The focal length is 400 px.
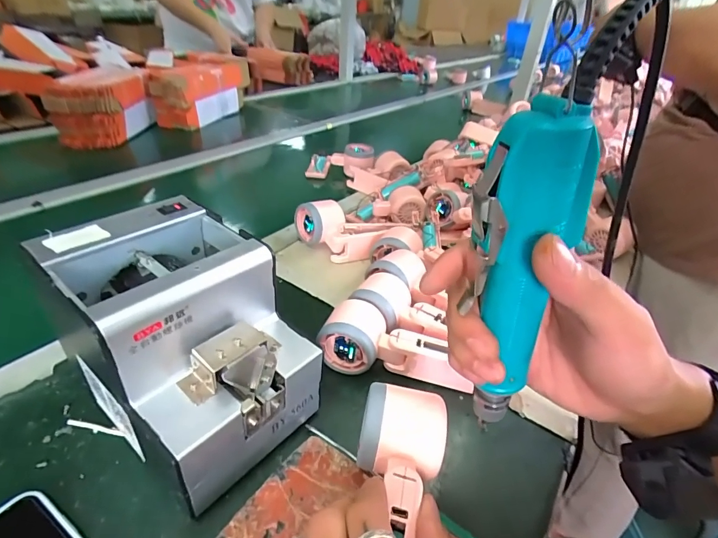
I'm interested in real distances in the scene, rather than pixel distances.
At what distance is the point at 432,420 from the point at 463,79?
1.799 meters

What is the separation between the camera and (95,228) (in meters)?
0.292

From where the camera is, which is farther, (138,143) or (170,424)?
(138,143)

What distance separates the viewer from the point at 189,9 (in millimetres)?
1327

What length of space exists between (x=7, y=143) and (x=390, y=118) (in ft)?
3.321

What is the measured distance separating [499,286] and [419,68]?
200.1 cm

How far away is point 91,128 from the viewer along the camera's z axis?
0.765 m

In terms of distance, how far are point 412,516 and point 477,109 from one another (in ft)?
4.466

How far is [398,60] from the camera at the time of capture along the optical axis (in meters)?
1.860

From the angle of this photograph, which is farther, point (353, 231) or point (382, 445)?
point (353, 231)

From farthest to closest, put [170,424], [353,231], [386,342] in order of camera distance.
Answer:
[353,231] → [386,342] → [170,424]

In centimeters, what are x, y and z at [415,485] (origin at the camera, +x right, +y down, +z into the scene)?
(3.3, 12.6, 23.2)

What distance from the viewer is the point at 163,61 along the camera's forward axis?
3.363 feet

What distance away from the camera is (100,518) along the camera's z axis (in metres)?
0.269

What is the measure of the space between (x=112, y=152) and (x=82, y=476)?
2.313 ft

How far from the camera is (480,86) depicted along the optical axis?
1.816 metres

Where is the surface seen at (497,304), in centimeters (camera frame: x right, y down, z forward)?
(7.2, 1.9, 20.9)

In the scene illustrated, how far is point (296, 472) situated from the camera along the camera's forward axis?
268mm

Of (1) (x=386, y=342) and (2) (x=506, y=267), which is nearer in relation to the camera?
(2) (x=506, y=267)

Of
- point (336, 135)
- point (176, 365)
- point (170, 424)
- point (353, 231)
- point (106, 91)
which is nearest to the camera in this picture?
point (170, 424)

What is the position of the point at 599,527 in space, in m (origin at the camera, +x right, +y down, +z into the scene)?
(0.525, 0.566, 0.867)

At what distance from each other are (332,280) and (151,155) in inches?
27.97

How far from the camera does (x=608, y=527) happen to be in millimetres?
861
